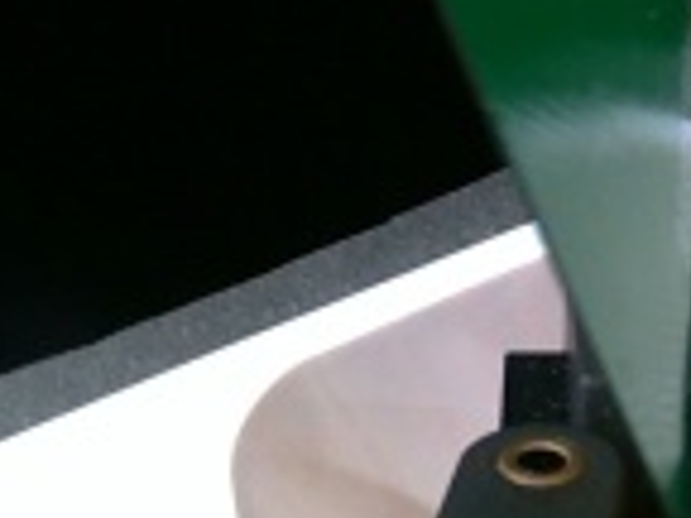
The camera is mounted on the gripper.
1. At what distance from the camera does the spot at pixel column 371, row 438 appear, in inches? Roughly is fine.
9 inches
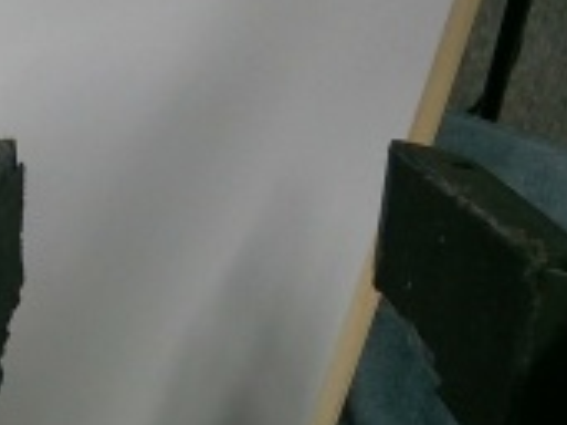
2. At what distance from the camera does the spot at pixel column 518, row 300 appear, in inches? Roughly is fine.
3 inches
